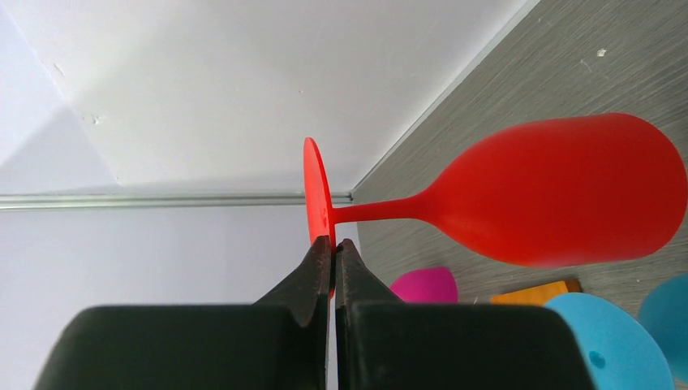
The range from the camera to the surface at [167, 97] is 21.6 inches.
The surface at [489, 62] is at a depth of 19.1 inches.
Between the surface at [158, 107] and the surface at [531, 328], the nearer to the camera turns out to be the surface at [531, 328].
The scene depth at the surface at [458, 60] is 20.7 inches.
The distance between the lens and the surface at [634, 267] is 12.5 inches.
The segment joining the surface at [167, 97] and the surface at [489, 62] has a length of 19.1 inches.
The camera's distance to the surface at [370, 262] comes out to 35.3 inches.
